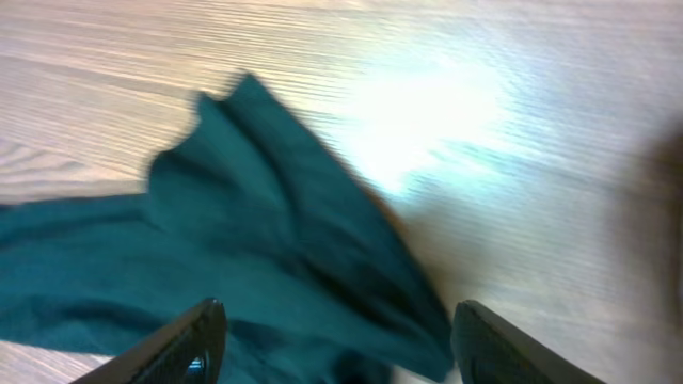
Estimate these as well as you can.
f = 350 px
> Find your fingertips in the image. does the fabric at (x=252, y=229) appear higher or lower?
In the image, the fabric at (x=252, y=229) appears higher than the fingertips.
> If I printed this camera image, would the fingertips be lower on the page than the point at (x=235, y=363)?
No.
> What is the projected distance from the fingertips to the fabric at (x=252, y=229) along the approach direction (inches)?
Roughly 7.2 in ahead of the tips.
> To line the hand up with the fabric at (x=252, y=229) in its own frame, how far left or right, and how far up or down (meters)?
The gripper should go 0.075 m to the left and 0.083 m down.
